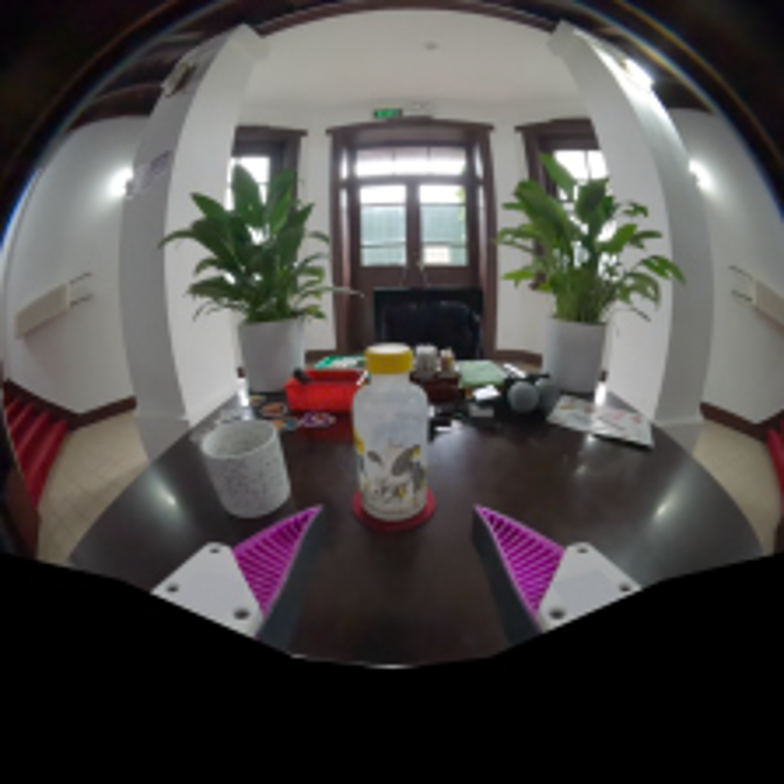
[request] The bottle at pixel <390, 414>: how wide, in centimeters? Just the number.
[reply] 6.0
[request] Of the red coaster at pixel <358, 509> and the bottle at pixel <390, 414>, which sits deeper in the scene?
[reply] red coaster
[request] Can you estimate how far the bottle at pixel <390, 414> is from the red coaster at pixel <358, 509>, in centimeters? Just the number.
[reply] 12.1
